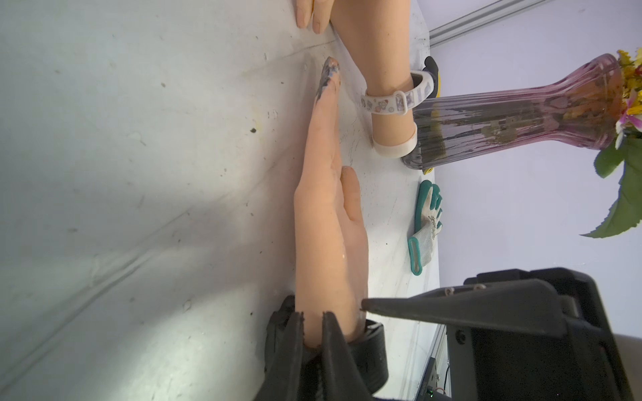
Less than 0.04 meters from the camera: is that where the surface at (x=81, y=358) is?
Nope.
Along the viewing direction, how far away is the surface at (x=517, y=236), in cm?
About 57.0 centimeters.
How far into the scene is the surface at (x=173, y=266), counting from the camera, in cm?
About 9.8 centimeters.
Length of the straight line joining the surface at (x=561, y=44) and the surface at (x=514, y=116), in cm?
About 43.4 centimeters.
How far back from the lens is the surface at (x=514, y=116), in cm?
About 28.6 centimeters.
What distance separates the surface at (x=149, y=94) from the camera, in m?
About 0.091 meters.
